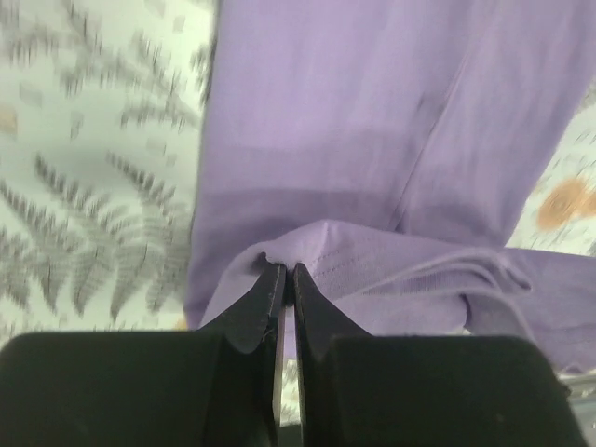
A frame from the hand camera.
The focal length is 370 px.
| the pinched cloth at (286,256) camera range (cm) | 16 |
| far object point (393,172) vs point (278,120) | point (393,172) |
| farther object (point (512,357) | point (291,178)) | point (291,178) |
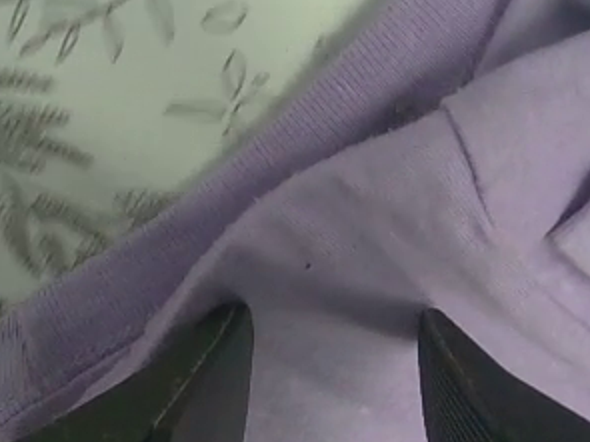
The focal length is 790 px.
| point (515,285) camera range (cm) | 16 |
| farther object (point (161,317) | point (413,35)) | point (161,317) |
